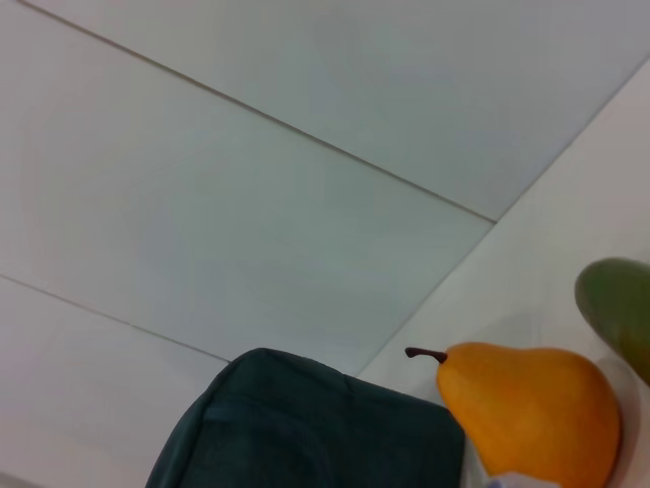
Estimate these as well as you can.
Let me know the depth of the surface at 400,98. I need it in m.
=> 0.452
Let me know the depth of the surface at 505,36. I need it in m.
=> 0.409
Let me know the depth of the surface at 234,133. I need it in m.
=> 0.496
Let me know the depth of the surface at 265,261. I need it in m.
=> 0.607
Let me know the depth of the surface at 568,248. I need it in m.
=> 0.403
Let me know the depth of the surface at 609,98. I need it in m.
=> 0.433
